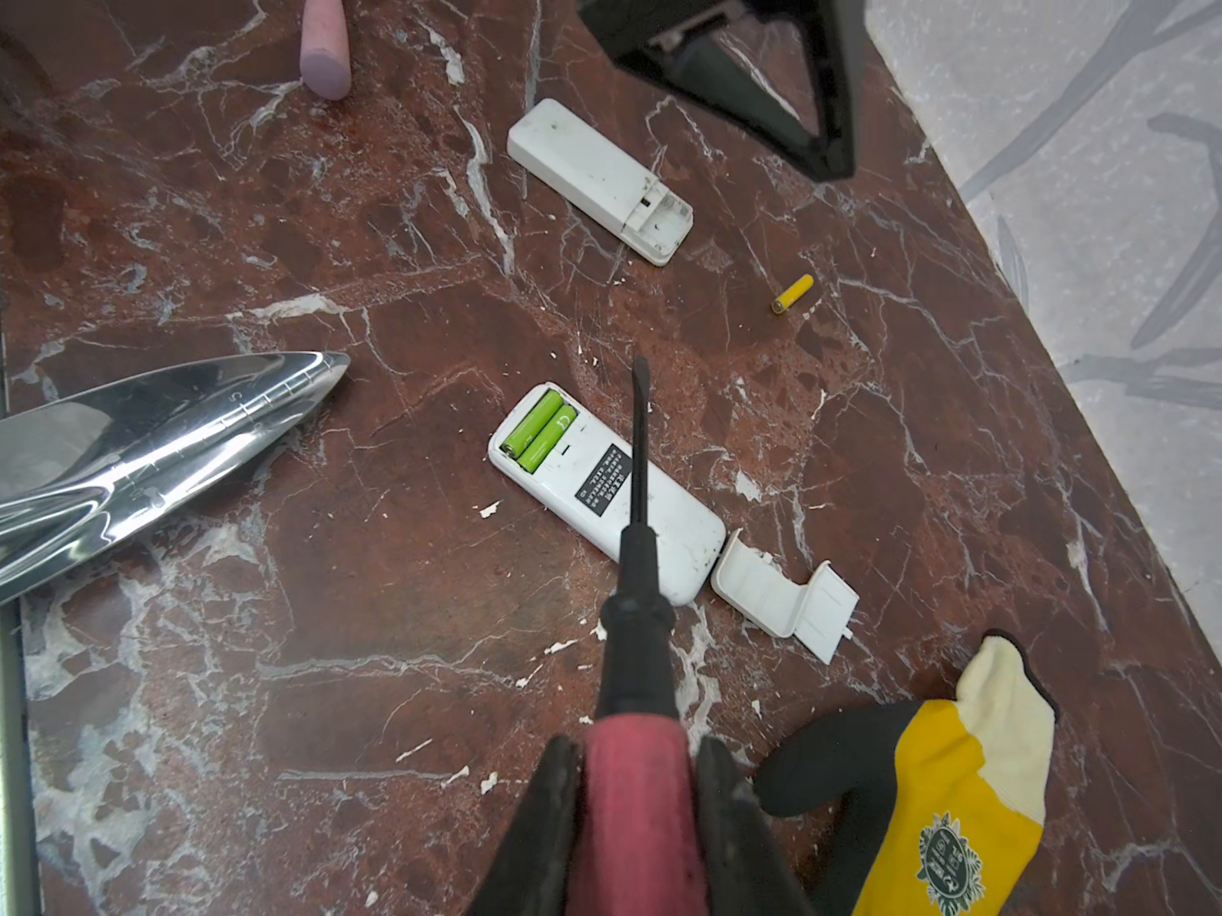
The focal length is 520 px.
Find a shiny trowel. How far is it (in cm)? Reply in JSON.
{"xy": [113, 455], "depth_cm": 21.9}
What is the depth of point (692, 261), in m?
0.376
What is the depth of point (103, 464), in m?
0.217
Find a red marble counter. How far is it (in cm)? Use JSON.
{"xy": [312, 678], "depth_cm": 22.5}
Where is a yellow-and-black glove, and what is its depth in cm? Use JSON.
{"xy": [950, 797], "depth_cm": 27.1}
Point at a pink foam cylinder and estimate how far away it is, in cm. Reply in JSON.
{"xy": [326, 39], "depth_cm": 29.6}
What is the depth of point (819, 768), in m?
0.266
